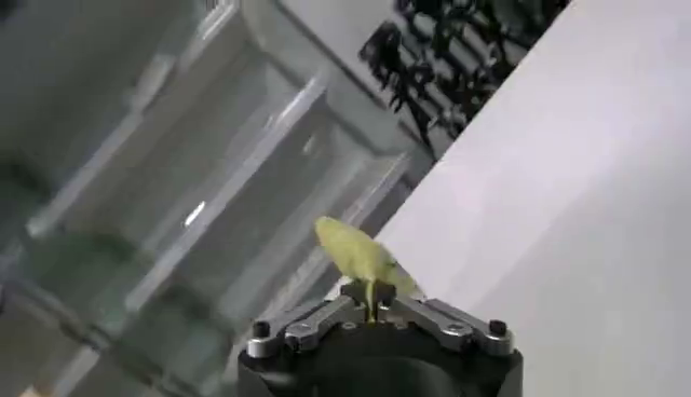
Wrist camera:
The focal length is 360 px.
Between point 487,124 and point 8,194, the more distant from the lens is point 8,194.
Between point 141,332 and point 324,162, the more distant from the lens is point 324,162.
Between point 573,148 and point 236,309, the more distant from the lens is point 236,309.
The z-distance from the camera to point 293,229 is 1.46 metres.
